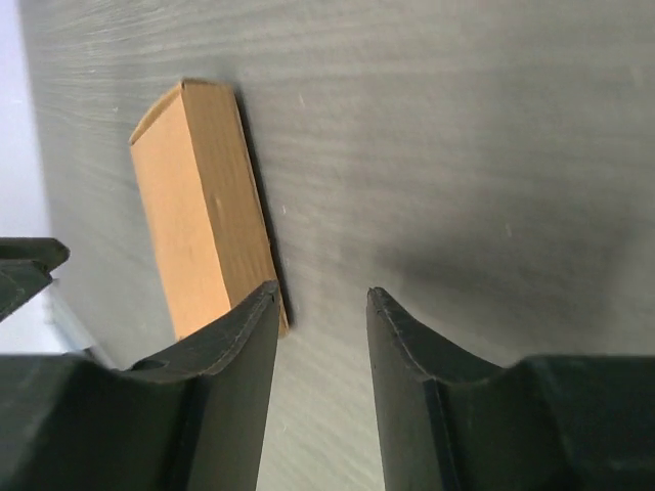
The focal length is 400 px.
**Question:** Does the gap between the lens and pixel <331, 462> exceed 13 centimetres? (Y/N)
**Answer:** Y.

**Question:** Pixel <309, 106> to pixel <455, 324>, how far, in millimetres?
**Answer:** 106 millimetres.

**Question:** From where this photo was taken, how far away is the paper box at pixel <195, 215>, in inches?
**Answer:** 7.7 inches.

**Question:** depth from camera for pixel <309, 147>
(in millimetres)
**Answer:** 176 millimetres.

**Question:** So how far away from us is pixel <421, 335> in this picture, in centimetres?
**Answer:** 9.6 centimetres.

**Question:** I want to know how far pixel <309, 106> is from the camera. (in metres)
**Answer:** 0.171 metres.

